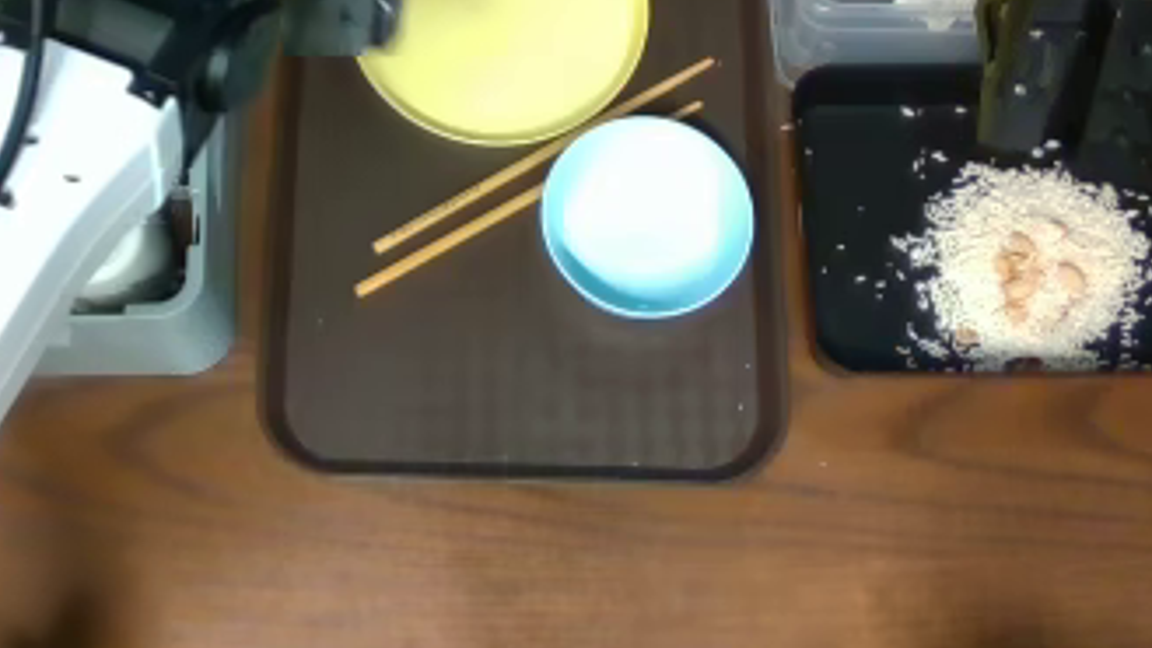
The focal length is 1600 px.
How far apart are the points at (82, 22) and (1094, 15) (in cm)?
33.0
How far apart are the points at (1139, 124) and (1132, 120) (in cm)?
0.3
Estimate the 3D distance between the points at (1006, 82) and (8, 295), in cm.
33.7
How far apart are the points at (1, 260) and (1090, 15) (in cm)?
35.8
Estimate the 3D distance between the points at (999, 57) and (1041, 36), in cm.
1.5
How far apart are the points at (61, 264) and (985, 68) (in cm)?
33.8
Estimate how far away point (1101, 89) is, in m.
0.525
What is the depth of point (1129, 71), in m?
0.523
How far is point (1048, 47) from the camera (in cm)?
54.0
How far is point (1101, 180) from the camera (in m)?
0.539
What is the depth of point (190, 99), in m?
0.527
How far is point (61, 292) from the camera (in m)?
0.497
